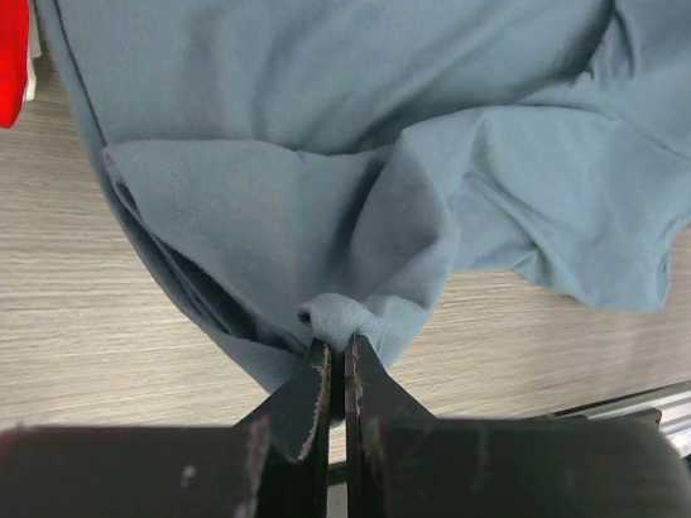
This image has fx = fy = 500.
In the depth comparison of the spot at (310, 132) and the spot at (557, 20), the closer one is the spot at (310, 132).
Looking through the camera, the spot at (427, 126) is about thirty-two centimetres away.
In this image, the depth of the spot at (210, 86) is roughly twenty-five centimetres.
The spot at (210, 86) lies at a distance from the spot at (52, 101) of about seven centimetres.
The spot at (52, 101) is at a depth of twenty-three centimetres.
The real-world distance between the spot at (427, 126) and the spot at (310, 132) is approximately eight centimetres.
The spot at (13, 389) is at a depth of twenty-five centimetres.
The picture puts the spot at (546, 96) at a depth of thirty-eight centimetres.
